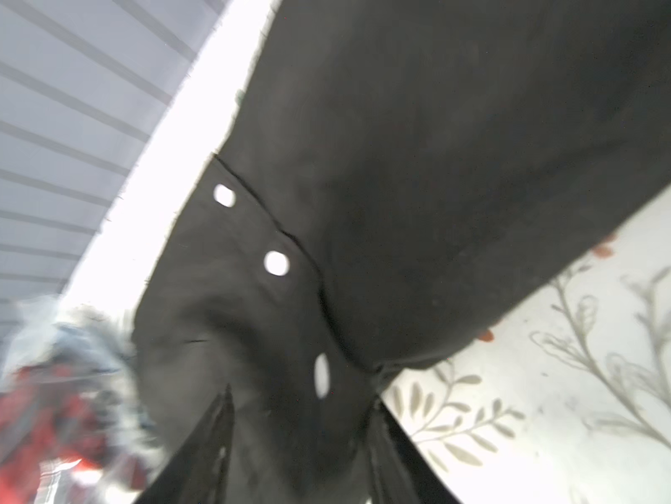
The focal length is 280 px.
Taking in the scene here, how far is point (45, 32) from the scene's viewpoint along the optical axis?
0.222 m

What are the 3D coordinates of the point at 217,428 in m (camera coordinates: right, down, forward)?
(-0.033, 0.045, 0.075)

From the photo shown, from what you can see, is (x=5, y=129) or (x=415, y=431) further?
(x=5, y=129)

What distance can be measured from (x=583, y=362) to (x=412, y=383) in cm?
6.1

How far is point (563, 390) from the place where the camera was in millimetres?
113

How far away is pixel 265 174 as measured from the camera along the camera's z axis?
175 mm

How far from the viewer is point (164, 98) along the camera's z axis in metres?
0.314

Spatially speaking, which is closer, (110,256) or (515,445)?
(515,445)

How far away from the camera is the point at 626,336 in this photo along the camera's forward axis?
109 millimetres

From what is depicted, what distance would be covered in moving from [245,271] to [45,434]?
190mm

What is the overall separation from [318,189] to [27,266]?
18.80 inches

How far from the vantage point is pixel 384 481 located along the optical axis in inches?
3.05

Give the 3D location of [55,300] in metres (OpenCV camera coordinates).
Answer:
(-0.453, 0.073, 0.402)

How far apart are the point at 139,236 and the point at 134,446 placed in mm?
192

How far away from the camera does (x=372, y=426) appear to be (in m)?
0.085

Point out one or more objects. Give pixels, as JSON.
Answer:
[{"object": "black shirt", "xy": [432, 175]}]

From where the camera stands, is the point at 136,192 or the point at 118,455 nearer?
the point at 118,455

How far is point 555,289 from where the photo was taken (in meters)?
0.119
